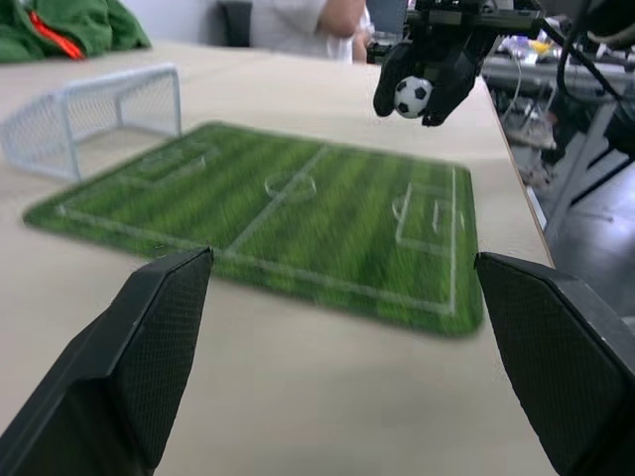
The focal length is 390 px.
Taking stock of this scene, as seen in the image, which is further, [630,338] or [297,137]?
[297,137]

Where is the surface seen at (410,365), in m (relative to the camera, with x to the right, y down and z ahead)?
(0.034, 0.046, 0.143)

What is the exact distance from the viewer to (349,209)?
0.237m

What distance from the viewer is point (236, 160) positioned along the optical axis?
293mm

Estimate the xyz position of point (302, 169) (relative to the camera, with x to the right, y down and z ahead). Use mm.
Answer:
(-10, -51, 286)

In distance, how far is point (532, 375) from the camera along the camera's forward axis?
76 millimetres

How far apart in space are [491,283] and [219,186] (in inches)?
7.56

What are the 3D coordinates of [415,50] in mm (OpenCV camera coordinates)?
(64, -123, 253)

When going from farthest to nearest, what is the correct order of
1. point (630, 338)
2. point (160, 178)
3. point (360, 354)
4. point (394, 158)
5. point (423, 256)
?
point (394, 158)
point (160, 178)
point (423, 256)
point (360, 354)
point (630, 338)

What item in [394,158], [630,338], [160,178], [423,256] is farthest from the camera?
[394,158]

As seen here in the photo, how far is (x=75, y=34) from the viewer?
59.4 centimetres

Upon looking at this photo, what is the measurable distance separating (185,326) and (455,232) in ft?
0.597

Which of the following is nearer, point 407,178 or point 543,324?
point 543,324

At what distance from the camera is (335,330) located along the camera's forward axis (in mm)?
155

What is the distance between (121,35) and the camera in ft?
2.234

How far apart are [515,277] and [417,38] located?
21.8 cm

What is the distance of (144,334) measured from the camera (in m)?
0.063

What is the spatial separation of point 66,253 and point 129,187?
2.65 inches

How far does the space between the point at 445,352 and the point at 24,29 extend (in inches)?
28.86

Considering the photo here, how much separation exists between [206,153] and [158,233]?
0.116 metres

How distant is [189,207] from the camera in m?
0.225

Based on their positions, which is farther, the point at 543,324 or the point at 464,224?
the point at 464,224

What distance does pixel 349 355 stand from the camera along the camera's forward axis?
0.146 metres
